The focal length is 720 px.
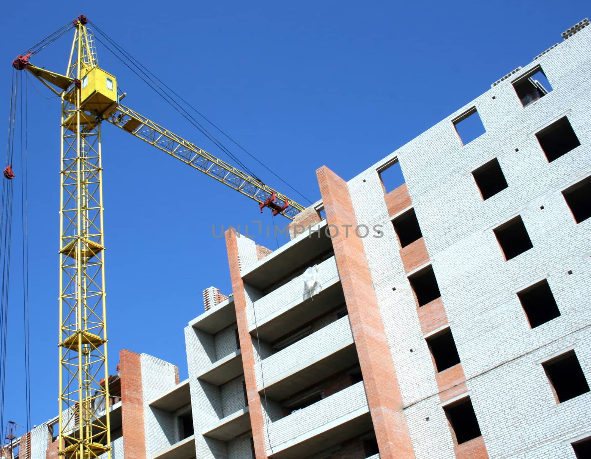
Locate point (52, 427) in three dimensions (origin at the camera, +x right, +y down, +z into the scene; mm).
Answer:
(-14002, 11386, 41237)

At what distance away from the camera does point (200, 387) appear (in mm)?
31881

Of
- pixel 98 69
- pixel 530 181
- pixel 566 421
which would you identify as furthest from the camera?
pixel 98 69

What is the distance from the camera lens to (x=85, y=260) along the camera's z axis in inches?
1541

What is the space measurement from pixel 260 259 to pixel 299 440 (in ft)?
34.1

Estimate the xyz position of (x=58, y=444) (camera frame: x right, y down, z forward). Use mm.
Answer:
(-12448, 11294, 37641)

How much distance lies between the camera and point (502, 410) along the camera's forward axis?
2224 centimetres

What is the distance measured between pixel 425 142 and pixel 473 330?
8.52 metres

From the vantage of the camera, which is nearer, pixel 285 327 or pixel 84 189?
pixel 285 327

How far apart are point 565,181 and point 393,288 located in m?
7.35

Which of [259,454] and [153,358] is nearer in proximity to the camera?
[259,454]

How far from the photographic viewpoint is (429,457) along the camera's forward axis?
76.8ft

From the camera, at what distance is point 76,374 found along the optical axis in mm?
35952

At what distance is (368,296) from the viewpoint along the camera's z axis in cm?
2720

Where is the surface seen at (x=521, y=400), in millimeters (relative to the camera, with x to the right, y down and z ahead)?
(6949, 5234, 21960)

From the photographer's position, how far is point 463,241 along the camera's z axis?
85.3 feet

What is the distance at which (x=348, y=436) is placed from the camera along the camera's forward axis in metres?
26.2

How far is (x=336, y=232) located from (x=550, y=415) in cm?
1065

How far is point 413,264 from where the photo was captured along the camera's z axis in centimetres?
2723

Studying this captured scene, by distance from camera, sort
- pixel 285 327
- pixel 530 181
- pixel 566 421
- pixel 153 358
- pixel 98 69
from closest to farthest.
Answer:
pixel 566 421 < pixel 530 181 < pixel 285 327 < pixel 153 358 < pixel 98 69

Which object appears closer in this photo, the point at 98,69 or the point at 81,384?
the point at 81,384

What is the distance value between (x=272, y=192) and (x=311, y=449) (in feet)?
113

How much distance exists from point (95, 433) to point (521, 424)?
24.1 meters
